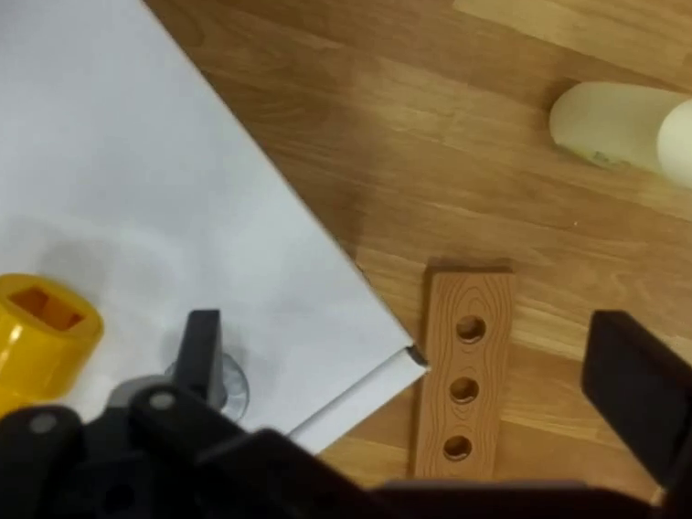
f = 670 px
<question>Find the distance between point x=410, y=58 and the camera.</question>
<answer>around 285 millimetres</answer>
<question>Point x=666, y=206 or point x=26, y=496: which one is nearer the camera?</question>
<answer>point x=26, y=496</answer>
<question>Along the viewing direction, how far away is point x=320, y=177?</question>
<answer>around 292 millimetres</answer>
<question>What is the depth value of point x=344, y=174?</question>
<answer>around 293 millimetres</answer>
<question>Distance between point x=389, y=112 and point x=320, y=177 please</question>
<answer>around 40 millimetres</answer>
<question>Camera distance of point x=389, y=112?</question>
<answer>around 290 millimetres</answer>
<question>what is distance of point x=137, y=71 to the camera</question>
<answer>around 163 millimetres</answer>
